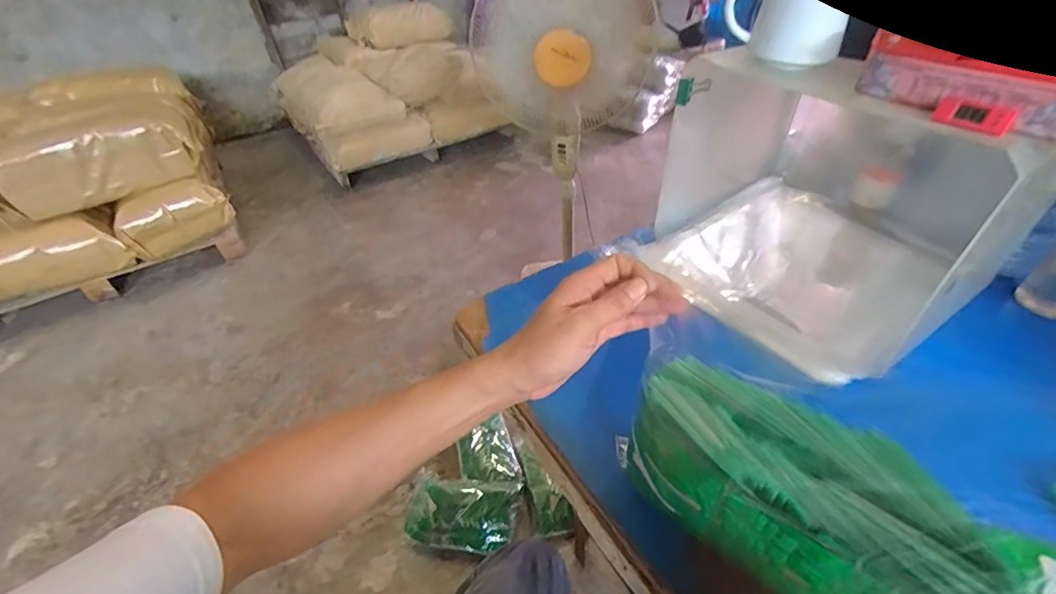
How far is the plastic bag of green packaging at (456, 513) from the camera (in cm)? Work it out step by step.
Opposite edges: (406, 509), (516, 523)
Physical span ≈ 27.7 cm
Span in the image = √((516 - 406)² + (523 - 509)²) = 111 px
Focal length ≈ 480 px
Depth = focal length × physical span / span in the image = 480 × 27.7 / 111 = 119.8 cm
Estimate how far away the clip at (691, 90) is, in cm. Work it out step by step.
Opposite edges: (677, 87), (711, 86)
Physical span ≈ 4.5 cm
Span in the image = √((711 - 677)² + (87 - 86)²) = 34 px
Depth = focal length × physical span / span in the image = 480 × 4.5 / 34 = 63.5 cm
